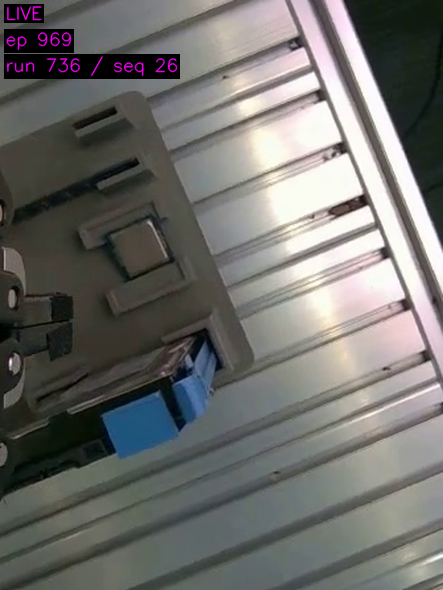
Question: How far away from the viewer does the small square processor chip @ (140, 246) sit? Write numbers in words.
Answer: thirty-five centimetres

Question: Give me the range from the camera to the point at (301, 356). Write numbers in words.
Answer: thirty-seven centimetres

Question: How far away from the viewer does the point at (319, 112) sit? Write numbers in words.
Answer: thirty-six centimetres

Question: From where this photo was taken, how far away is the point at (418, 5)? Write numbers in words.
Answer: one hundred sixteen centimetres

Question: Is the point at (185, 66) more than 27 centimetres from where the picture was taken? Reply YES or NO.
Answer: YES

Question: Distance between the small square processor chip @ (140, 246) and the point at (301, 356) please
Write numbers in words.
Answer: fourteen centimetres

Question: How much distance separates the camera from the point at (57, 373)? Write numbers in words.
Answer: thirty-seven centimetres

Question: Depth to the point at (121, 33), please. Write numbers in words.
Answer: thirty-six centimetres

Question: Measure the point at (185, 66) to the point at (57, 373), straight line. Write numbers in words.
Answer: twenty-three centimetres

